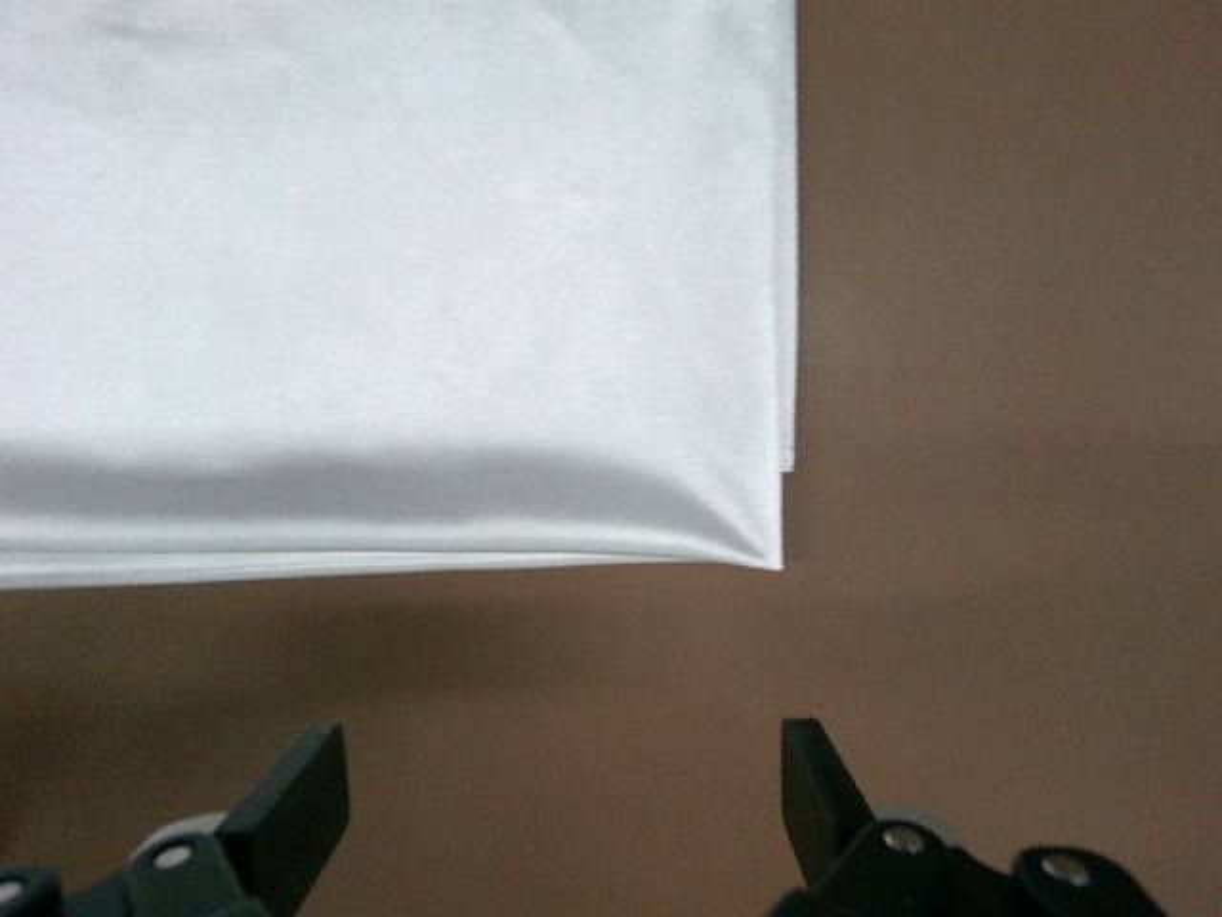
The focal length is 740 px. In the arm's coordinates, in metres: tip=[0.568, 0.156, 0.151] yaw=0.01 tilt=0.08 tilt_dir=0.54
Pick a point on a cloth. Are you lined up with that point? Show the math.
Cloth: at (392, 285)
Spot straight below the gripper: (562, 576)
Gap right in the image: about -0.065 m
Gap up in the image: about 0.120 m
Image right, in the arm's axes = (cos(yaw), sin(yaw)) = (cos(0.01), sin(0.01)) = (1.000, 0.010)
Image up, in the arm's axes = (-sin(yaw), cos(yaw)) = (-0.010, 1.000)
Move = gap right * image right + gap up * image up = -0.065 * (1.000, 0.010) + 0.120 * (-0.010, 1.000) = (-0.066, 0.119) m
Goal = tip + move = (0.568, 0.156) + (-0.066, 0.119) = (0.502, 0.275) m
Distance to move = sqrt((-0.066)^2 + 0.119^2) = 0.136 m
Lined up (within 0.02 m)? 0.136 >= 0.02, so no
